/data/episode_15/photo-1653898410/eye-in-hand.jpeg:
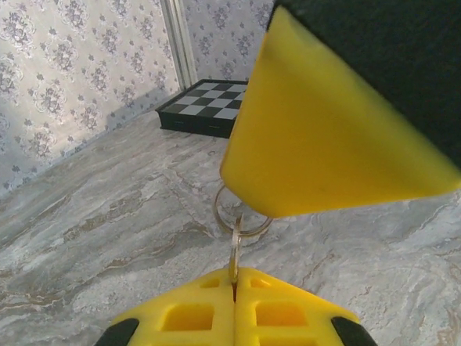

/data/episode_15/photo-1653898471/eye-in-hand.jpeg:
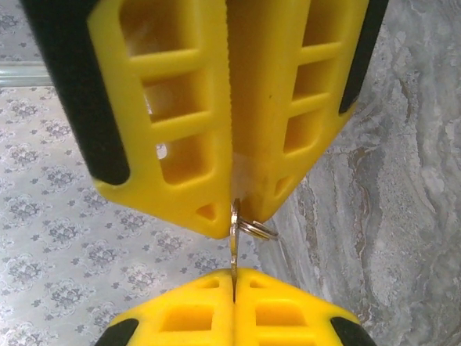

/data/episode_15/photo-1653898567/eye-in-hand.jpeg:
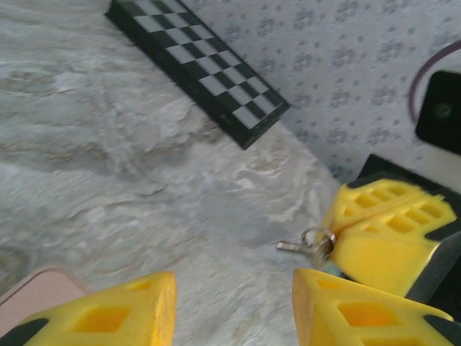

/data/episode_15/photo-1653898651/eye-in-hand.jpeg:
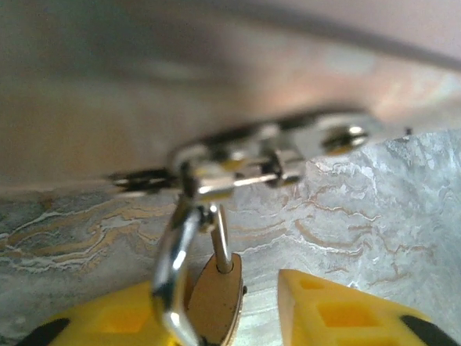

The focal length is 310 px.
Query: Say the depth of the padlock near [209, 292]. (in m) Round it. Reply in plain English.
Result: About 0.09 metres from the camera.
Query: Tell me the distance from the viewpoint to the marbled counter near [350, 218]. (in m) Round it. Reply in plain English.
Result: That's 0.16 metres.
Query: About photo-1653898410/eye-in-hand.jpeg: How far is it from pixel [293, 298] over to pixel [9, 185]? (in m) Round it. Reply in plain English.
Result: About 0.63 metres, straight-line.
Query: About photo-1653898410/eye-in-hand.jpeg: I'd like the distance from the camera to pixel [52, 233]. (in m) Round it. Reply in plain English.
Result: Looks like 0.42 metres.
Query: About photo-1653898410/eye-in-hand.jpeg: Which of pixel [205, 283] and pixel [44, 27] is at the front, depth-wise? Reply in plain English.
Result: pixel [205, 283]
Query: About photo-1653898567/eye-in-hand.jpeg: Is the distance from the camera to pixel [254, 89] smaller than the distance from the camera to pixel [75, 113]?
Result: No
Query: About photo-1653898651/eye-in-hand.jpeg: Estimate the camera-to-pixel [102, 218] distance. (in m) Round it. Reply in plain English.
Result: 0.09 metres, roughly.
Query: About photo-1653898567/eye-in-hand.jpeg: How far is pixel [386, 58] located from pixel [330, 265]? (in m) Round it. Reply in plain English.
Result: roughly 0.59 metres
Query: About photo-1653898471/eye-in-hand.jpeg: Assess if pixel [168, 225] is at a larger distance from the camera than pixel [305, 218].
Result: Yes
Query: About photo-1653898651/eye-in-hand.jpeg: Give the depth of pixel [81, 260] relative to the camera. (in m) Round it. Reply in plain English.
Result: Roughly 0.08 metres.
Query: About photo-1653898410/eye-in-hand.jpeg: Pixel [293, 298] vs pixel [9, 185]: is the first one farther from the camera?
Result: No
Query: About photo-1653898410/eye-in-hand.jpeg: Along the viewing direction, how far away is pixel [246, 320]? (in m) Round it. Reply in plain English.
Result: Its depth is about 0.06 metres.
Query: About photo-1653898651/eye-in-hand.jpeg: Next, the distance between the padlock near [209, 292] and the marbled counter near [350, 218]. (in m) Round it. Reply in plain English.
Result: Somewhere around 0.10 metres.
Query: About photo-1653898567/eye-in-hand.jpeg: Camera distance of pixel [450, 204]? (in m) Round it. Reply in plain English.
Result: That's 0.15 metres.
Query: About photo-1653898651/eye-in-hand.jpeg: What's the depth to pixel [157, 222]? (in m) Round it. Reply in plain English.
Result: Roughly 0.10 metres from the viewpoint.
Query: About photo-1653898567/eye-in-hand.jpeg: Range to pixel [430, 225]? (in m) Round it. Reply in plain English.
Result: 0.13 metres.
